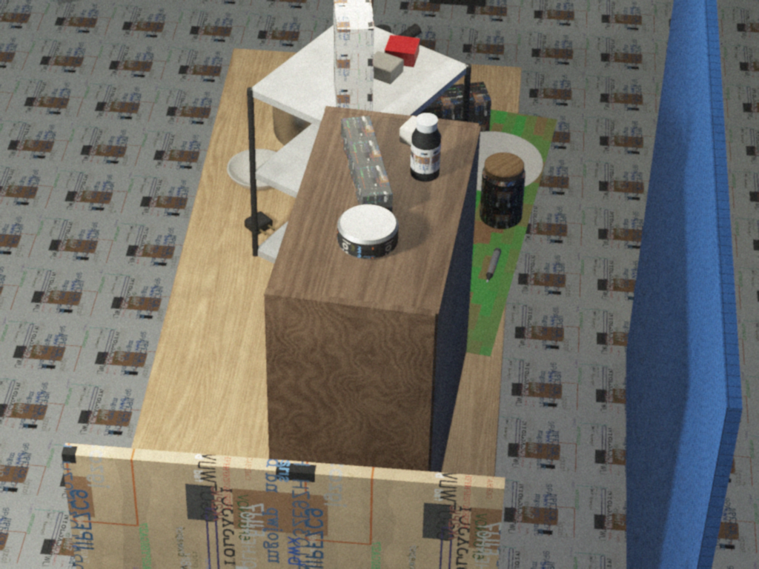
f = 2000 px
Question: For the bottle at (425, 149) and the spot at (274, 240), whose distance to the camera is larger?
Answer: The spot at (274, 240).

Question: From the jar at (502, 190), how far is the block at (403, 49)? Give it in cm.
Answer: 34 cm.

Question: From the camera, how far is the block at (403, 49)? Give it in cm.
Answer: 328 cm.

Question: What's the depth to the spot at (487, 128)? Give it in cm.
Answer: 373 cm.

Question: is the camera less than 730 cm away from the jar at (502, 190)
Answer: Yes.

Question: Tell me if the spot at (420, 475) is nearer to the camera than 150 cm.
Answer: No.

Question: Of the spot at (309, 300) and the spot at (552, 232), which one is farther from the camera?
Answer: The spot at (552, 232).

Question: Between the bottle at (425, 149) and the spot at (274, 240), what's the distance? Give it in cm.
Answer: 68 cm.

